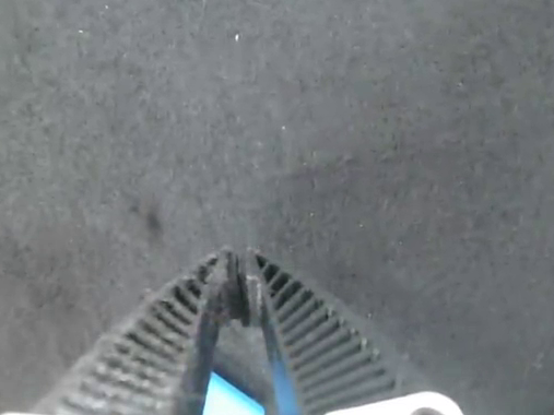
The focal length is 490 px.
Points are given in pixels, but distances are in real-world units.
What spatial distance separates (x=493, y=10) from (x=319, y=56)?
0.054 meters

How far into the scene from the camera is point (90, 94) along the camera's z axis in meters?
0.153

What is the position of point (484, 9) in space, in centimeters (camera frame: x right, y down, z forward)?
(6.3, -6.0, 15.0)

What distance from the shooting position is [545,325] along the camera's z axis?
149 mm

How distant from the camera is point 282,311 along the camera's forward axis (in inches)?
4.10

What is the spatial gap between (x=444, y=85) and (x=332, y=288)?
0.231 ft

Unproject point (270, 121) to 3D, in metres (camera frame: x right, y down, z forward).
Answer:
(-0.002, -0.026, 0.151)

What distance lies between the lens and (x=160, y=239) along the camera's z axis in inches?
5.99

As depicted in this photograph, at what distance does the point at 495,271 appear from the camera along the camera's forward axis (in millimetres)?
150

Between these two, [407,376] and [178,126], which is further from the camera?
[178,126]

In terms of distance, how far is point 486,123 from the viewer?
15.0 centimetres

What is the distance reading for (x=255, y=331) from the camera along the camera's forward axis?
151 millimetres

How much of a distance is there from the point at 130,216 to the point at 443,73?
0.105 m

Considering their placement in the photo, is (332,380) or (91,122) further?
(91,122)

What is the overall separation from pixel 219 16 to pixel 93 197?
68 mm

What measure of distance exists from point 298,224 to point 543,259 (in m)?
0.074

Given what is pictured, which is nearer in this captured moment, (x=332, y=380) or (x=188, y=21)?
(x=332, y=380)

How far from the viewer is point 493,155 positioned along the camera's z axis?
0.492 feet

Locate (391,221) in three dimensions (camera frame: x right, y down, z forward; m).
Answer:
(0.035, 0.004, 0.150)

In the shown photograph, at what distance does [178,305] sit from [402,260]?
7.4 cm

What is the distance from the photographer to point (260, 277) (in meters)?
0.116
